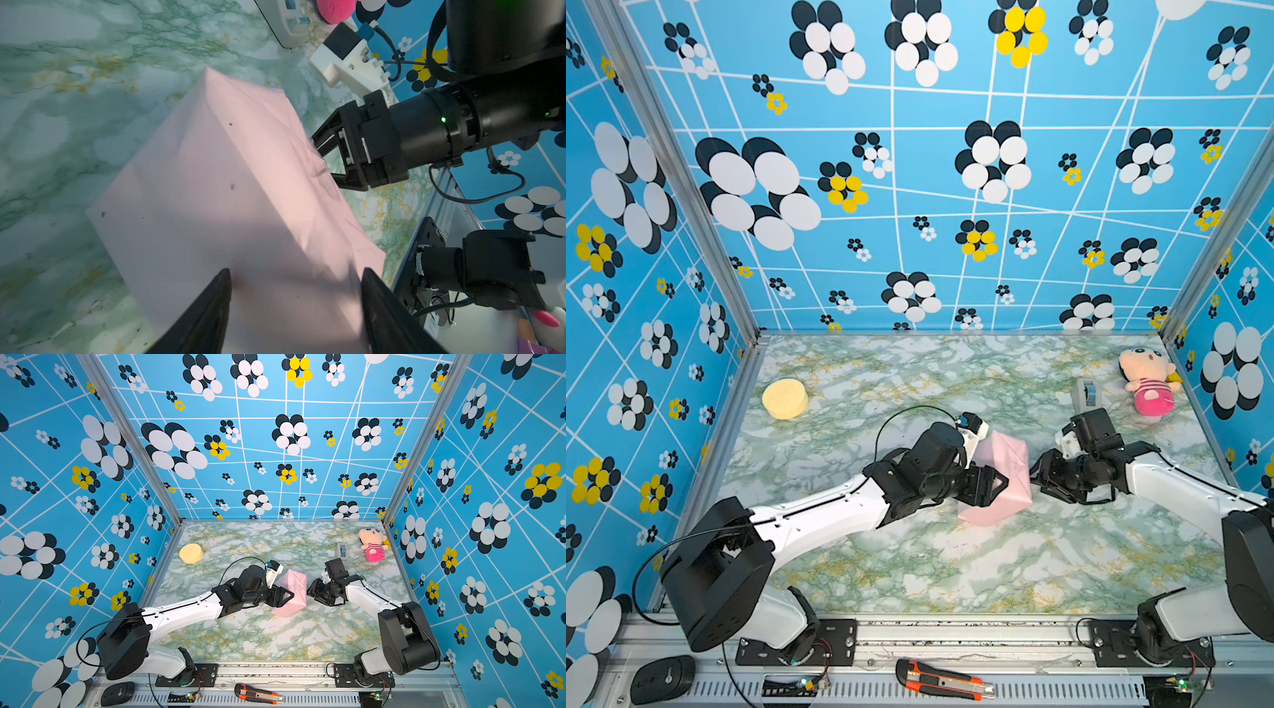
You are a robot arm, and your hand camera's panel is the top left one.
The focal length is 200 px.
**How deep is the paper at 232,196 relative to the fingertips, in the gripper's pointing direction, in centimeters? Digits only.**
1.2

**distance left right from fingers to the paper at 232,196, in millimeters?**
27 left

